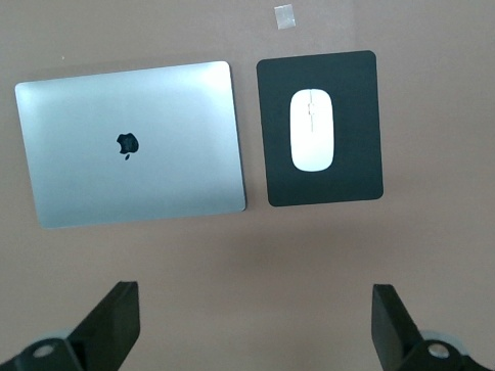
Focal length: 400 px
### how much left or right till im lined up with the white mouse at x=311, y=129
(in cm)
right 5.1 centimeters

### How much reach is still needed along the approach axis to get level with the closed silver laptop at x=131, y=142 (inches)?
15.4 inches

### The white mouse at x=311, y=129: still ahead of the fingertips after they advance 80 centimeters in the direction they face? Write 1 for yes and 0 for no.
0

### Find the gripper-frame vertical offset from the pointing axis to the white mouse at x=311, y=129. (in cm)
up 4.8 centimeters

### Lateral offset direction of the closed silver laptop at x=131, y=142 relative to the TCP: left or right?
left

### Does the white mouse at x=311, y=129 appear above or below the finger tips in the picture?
above

